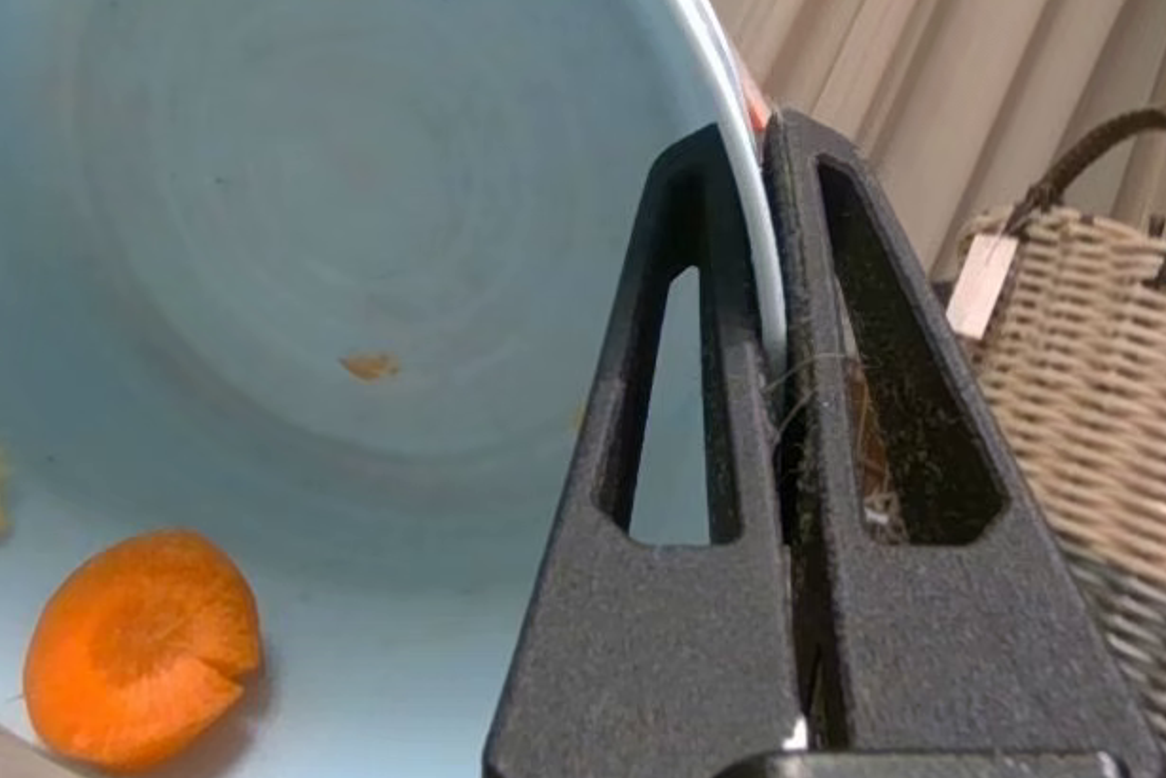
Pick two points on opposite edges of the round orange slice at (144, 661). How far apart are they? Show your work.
Actual span ≈ 2.8 cm
Edges: (72, 575), (206, 735)
Span in pixels = √((206 − 72)² + (735 − 575)²) = 209 px
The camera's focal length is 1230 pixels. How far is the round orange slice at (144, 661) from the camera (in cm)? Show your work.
Depth = focal length × actual span ÷ span in pixels = 1230 × 2.8 ÷ 209 = 16.5 cm
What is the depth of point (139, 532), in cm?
18.1
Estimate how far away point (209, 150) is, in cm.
18.3
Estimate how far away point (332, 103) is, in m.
0.180
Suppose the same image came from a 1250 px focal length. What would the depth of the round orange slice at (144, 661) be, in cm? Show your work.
Depth = focal length × actual span ÷ span in pixels = 1250 × 2.8 ÷ 209 = 16.7 cm
